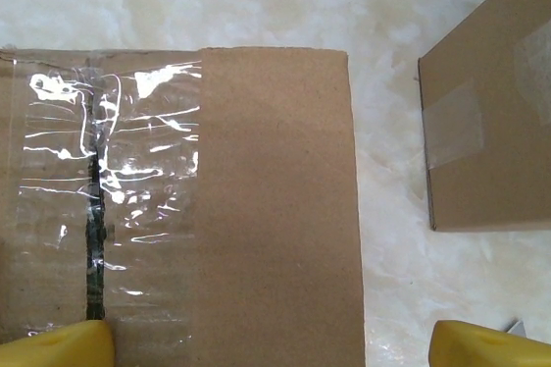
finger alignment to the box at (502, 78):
0.125 meters right / 0.040 meters up
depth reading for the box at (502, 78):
0.204 meters
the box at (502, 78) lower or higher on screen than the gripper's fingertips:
higher
